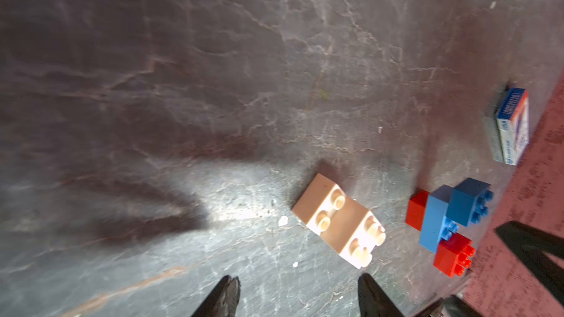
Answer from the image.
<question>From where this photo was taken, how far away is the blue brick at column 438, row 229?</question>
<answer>I'd estimate 219mm.</answer>
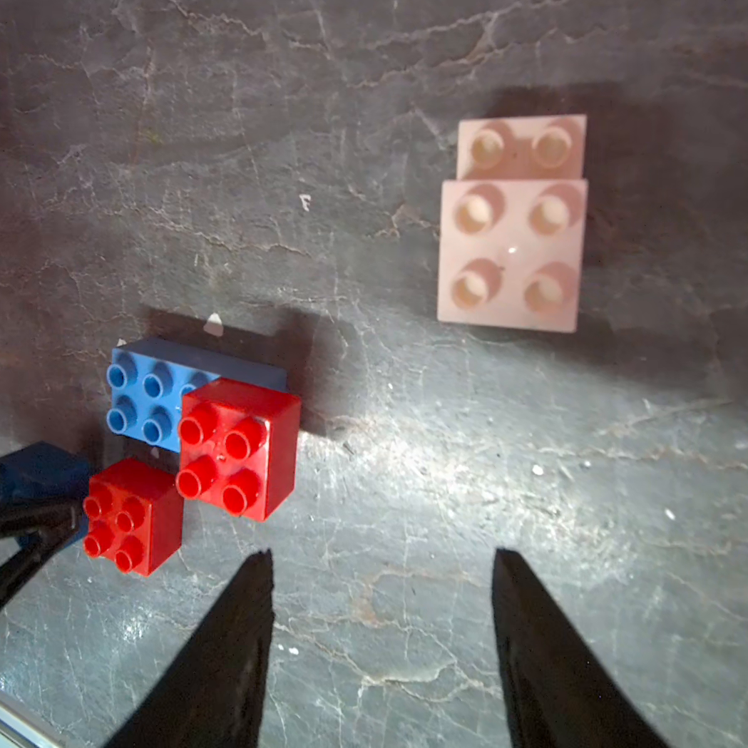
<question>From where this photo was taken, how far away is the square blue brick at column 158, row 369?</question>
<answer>I'd estimate 173mm.</answer>
